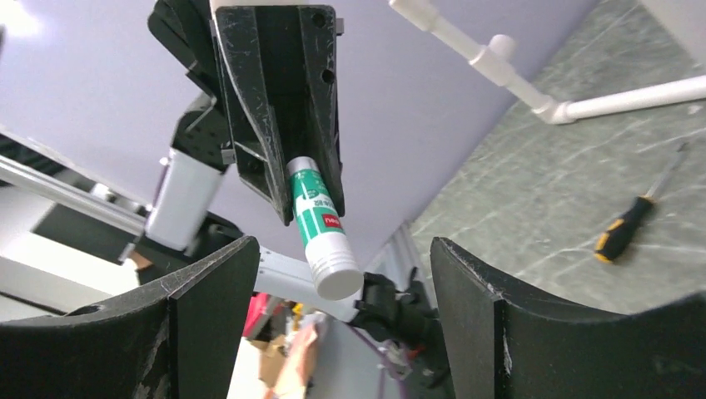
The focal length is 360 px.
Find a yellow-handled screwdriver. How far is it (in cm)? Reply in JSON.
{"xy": [614, 241], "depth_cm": 39.4}
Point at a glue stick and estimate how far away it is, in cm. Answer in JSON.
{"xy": [336, 274], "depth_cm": 14.0}
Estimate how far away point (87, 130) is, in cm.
76.1
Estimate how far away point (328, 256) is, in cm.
14.4
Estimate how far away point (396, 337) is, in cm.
57.5
